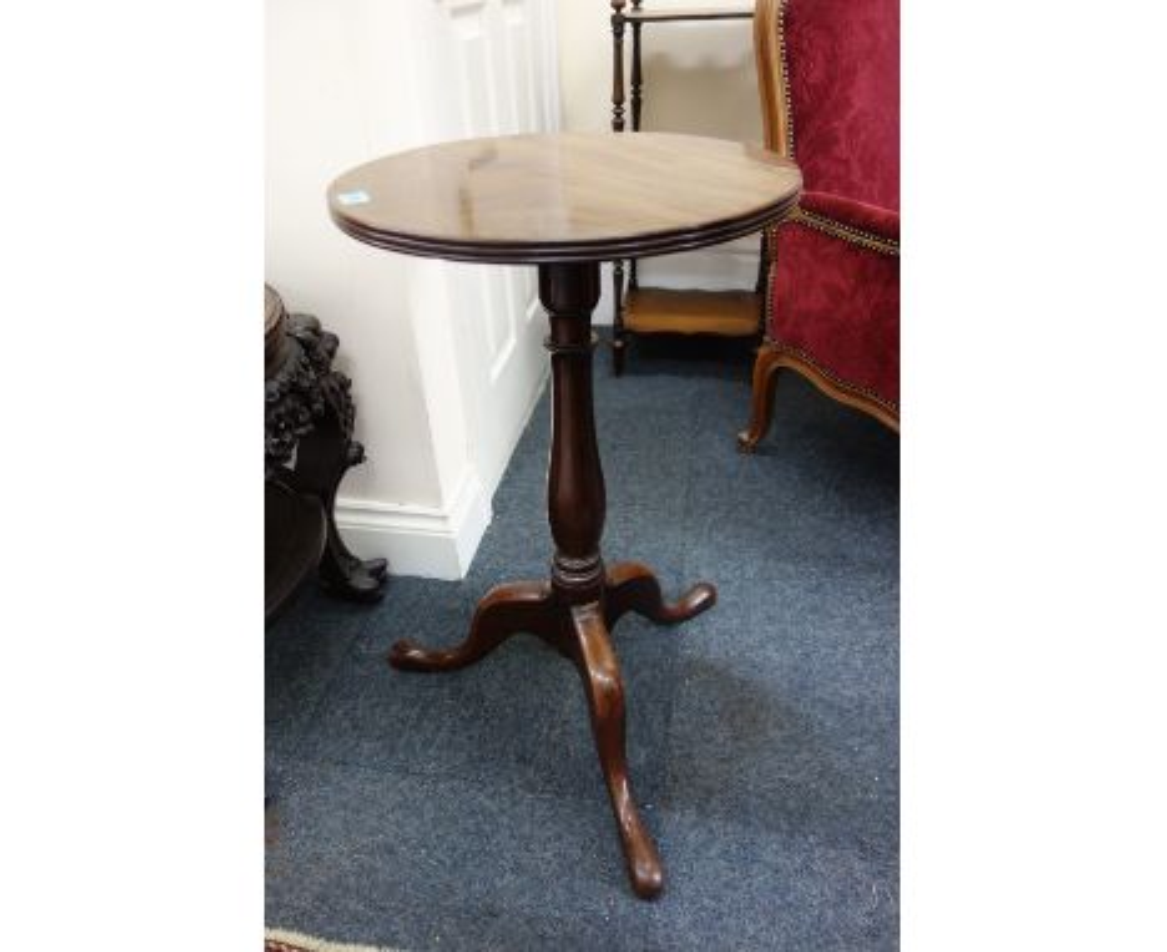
Which is closer to the camera if you compare the circular table top and the turned baluster pillar? circular table top
In the actual world, the turned baluster pillar seen at x=574, y=434 is how far from the circular table top seen at x=564, y=198 in meters? Leave out the unit. 0.28
